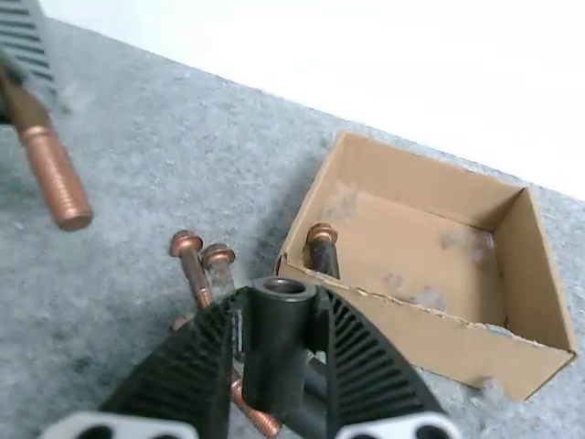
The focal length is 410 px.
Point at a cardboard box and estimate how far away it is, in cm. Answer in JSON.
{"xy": [448, 265], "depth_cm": 29.7}
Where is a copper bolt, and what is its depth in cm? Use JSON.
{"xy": [186, 242], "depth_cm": 25.0}
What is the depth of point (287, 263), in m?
0.204
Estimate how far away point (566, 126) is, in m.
0.394
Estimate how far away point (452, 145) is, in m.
0.441
